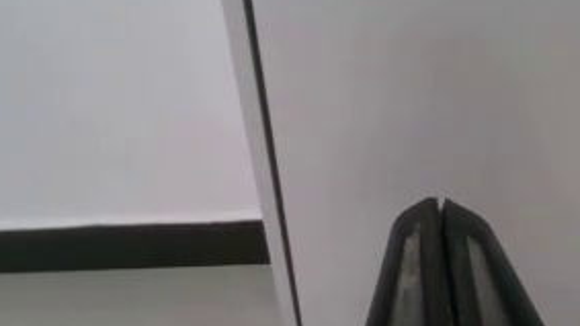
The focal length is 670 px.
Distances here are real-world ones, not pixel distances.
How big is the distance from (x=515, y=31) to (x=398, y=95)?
48mm

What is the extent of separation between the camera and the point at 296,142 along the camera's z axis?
272 millimetres

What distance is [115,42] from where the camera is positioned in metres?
0.504

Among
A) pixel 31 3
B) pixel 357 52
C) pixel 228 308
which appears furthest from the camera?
pixel 228 308

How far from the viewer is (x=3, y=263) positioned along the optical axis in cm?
63.6

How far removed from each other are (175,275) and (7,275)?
0.513ft

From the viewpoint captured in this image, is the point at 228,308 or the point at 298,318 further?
the point at 228,308

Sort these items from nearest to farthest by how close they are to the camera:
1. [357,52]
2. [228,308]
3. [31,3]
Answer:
1. [357,52]
2. [31,3]
3. [228,308]

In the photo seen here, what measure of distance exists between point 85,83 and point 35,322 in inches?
9.08

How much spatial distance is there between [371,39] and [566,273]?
0.168m

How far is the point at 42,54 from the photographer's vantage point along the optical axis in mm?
515

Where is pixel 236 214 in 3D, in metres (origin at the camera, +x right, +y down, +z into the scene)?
(-0.046, 0.046, 0.596)

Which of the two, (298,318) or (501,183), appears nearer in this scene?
(501,183)

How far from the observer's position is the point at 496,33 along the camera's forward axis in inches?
9.31

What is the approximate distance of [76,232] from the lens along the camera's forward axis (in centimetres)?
61.2

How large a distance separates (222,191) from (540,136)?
1.177ft

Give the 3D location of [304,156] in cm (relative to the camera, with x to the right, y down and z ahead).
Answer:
(0.6, -0.2, 27.6)

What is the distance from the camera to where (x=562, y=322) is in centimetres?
34.9

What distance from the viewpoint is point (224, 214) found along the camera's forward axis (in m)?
0.597

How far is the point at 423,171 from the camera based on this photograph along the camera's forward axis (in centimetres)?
27.9

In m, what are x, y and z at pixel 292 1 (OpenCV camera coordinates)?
(0.001, -0.053, 0.234)

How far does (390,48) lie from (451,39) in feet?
0.072

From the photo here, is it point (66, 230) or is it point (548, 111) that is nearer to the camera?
point (548, 111)
